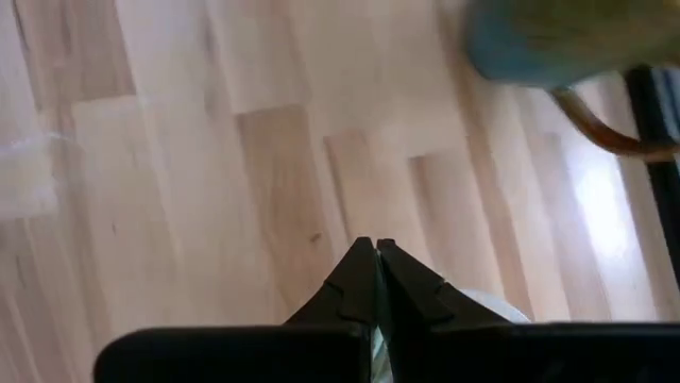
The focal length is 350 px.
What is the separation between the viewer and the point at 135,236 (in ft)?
0.542

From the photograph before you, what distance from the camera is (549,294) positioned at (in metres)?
0.218

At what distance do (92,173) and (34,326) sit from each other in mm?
72

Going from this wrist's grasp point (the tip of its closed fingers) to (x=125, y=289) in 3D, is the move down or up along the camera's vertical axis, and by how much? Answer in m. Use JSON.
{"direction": "down", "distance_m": 0.027}

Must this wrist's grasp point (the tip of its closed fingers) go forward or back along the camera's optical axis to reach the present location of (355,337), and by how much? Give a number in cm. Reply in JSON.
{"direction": "back", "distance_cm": 7.4}

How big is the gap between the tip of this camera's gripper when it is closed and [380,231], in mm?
86

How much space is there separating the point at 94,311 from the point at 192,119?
0.102 meters

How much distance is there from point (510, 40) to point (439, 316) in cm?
16.3

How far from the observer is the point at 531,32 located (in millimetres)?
158

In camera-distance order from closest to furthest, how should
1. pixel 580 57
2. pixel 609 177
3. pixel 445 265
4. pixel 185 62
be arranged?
pixel 580 57 → pixel 185 62 → pixel 445 265 → pixel 609 177

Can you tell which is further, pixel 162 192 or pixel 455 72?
pixel 455 72

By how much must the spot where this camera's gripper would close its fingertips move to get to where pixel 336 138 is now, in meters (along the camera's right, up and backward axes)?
(-0.015, 0.049, -0.085)

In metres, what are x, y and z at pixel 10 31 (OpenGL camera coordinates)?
(-0.159, 0.077, -0.163)

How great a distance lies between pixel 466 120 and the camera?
21.7 centimetres

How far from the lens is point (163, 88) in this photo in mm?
177

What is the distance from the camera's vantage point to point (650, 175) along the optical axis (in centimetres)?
25.2

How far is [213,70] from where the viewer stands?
18.3 cm

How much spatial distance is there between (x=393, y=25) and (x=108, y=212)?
18.7 cm

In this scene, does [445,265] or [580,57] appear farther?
[445,265]

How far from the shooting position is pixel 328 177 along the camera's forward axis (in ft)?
0.626

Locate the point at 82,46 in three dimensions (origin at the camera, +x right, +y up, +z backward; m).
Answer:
(-0.130, 0.073, -0.169)

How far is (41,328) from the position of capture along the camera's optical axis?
0.501 feet

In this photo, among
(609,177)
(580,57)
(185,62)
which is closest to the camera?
(580,57)

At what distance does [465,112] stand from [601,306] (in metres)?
0.158

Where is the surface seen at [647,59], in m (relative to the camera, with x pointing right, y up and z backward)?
(0.127, 0.057, -0.143)

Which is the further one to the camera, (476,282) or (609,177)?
(609,177)

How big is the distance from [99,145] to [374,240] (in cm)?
14.9
